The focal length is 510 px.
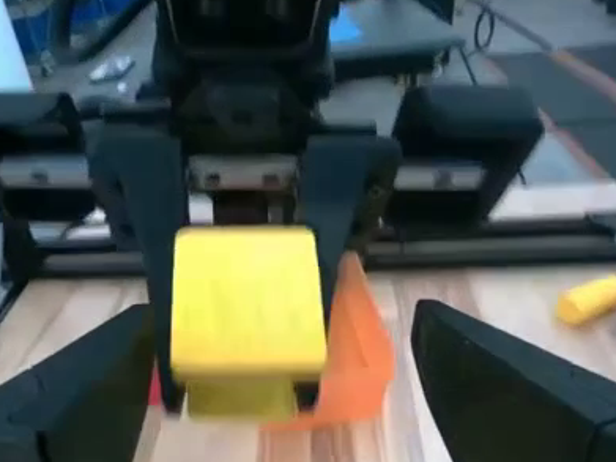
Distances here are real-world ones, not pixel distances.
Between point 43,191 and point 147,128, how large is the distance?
0.048 meters

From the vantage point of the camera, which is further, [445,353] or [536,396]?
[445,353]

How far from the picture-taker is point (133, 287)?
2.012 ft

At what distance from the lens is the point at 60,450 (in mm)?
61

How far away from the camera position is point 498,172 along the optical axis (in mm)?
174

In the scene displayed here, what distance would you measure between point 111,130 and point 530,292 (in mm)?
516

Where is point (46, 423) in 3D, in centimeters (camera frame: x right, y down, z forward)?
(-3.1, 2.3, 5.7)

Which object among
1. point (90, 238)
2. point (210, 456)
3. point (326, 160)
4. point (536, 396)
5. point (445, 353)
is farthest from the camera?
point (90, 238)

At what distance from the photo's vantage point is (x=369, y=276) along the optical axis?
60.8cm

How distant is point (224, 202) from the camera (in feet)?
0.600

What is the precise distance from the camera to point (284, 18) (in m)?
0.154

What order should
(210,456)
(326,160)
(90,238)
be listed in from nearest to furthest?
(326,160)
(210,456)
(90,238)

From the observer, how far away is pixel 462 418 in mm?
89

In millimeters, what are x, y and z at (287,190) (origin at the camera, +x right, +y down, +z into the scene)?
(-8, -14, 178)

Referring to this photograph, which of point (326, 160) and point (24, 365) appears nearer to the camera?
point (326, 160)

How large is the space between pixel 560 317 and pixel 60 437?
548mm

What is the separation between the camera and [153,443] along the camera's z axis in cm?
42.3

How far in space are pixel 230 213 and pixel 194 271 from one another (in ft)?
0.218

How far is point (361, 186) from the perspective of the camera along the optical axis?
154mm

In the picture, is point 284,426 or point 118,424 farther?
point 284,426

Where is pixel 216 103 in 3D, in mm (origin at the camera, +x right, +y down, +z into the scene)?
(-29, -41, 161)

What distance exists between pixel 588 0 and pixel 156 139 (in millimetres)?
6234

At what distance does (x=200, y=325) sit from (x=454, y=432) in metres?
0.057
